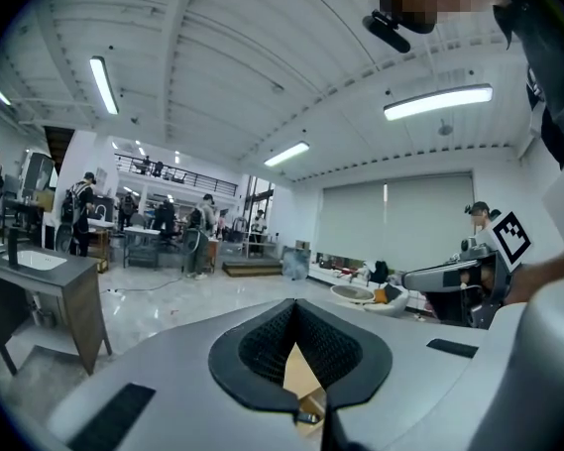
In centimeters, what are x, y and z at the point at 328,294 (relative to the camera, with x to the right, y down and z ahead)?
(90.9, 137.7, 272.3)

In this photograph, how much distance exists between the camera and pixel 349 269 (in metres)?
3.111

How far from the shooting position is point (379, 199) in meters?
2.849

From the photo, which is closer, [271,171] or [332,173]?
[332,173]

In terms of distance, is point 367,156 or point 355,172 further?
point 355,172

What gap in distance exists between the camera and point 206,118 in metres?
2.092

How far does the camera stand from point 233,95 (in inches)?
63.62

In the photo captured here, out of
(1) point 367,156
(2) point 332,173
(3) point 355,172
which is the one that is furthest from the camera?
(2) point 332,173

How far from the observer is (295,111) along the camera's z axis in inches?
72.05

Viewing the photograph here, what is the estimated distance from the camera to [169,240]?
3.409m

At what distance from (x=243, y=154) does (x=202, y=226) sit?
1923mm

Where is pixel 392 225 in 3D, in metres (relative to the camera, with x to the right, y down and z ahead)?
(2.206, -0.001, 2.589)

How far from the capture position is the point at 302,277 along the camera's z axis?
142.86 inches

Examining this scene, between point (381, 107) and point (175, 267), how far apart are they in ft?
15.123

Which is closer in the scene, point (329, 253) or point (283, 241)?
point (329, 253)

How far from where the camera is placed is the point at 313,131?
2.172 meters

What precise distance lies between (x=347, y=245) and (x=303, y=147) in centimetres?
235.2

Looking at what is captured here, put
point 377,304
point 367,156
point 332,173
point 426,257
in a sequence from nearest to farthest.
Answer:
point 377,304
point 426,257
point 367,156
point 332,173

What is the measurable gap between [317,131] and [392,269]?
2.884m

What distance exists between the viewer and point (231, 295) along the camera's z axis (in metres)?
2.213

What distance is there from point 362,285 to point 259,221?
3.608 meters

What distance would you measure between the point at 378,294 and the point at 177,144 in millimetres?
4874

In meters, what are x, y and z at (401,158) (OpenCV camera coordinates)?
(2.292, -1.313, 2.254)
